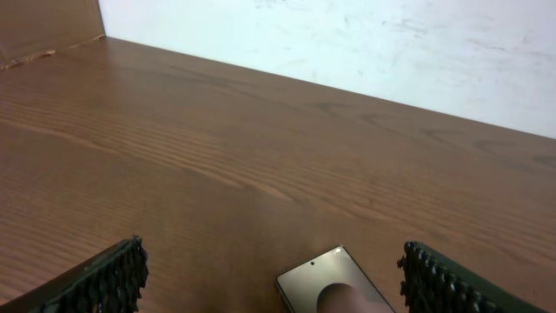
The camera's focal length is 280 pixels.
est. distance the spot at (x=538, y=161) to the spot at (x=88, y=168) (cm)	69
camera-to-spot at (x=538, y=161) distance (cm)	49
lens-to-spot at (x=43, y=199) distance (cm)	28
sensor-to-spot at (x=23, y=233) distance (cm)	25
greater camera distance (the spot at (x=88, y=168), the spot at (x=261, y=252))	spot at (x=88, y=168)
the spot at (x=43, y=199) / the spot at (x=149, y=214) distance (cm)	11
